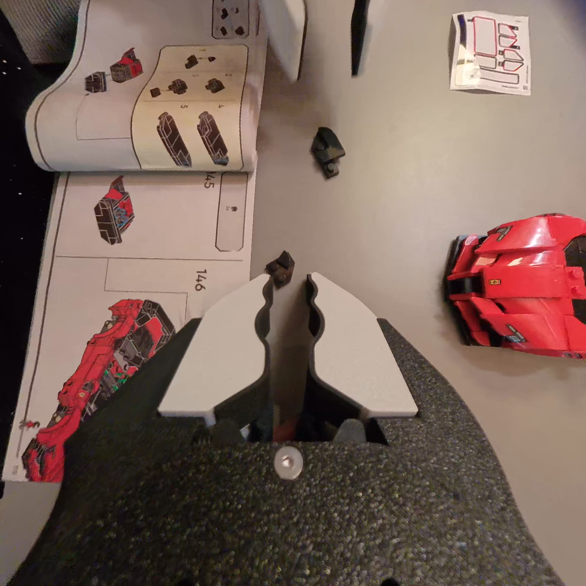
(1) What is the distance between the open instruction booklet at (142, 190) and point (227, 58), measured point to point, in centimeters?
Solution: 10.8 cm
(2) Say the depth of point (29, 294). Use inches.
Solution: 5.8 in
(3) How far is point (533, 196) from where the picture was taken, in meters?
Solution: 0.153 m
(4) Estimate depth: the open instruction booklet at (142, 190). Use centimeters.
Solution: 15.6 cm
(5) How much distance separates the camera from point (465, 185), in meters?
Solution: 0.155 m
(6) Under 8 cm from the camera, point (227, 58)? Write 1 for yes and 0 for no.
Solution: 0
